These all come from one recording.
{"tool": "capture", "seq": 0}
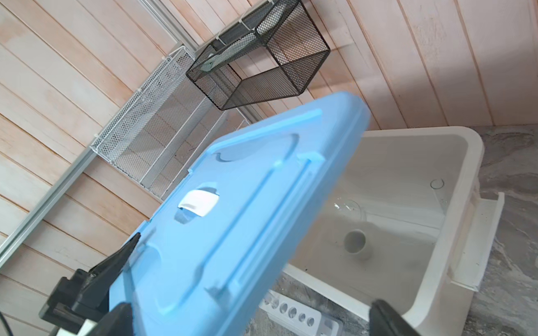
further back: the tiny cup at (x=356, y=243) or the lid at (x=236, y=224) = the tiny cup
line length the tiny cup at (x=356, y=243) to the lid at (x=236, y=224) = 37.3 cm
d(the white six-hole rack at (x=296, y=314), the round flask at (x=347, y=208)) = 23.0 cm
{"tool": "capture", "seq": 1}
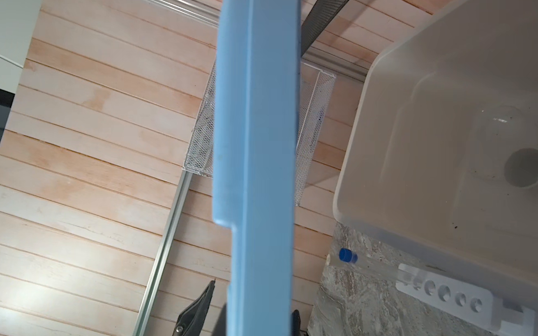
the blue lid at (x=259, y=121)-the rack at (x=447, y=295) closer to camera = the blue lid
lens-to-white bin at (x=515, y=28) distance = 27.9 cm
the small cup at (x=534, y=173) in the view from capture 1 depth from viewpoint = 31.1 cm
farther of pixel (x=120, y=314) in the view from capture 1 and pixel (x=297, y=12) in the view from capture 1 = pixel (x=120, y=314) in the view from capture 1
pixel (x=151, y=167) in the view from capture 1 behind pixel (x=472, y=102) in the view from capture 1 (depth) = 33.5 cm
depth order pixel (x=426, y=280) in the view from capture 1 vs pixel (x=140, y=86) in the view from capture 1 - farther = pixel (x=140, y=86) in the view from capture 1
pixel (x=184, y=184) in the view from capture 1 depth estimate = 73.6 cm
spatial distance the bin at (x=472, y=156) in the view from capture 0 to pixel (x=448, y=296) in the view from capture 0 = 14.7 cm
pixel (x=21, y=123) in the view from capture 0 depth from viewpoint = 60.9 cm
